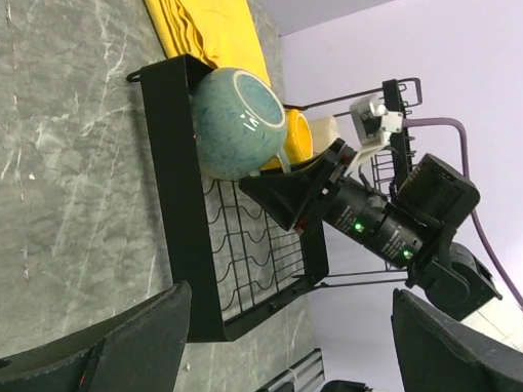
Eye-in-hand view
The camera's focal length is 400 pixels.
The teal cup lies roughly 29.7 cm from the fingertips.
